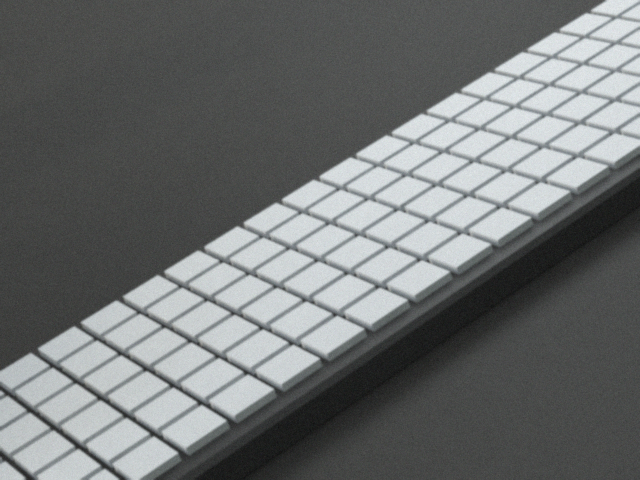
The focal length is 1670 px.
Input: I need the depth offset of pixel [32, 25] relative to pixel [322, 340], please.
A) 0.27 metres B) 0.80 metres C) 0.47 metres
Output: C) 0.47 metres
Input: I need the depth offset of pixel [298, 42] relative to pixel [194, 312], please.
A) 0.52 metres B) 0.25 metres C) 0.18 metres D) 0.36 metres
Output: B) 0.25 metres
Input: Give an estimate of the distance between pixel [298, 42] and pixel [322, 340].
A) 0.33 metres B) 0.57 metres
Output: A) 0.33 metres
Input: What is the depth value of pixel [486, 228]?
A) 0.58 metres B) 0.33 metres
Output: A) 0.58 metres
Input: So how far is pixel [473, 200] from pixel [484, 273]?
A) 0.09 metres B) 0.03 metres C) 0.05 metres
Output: C) 0.05 metres
